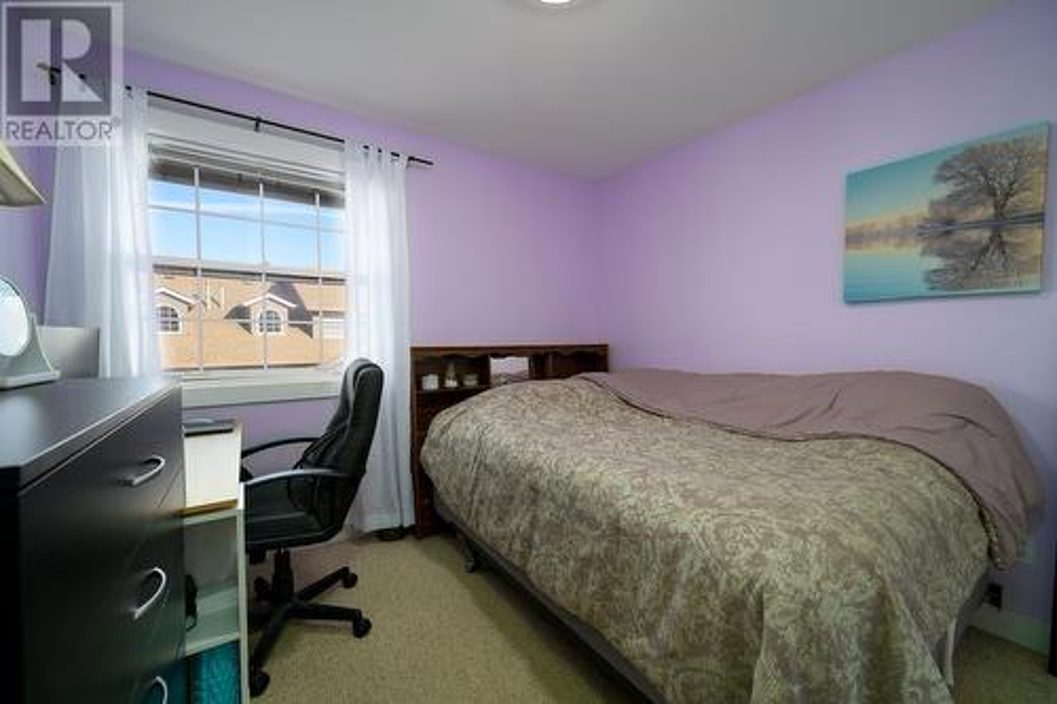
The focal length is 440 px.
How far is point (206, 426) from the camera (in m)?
2.02
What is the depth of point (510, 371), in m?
3.08
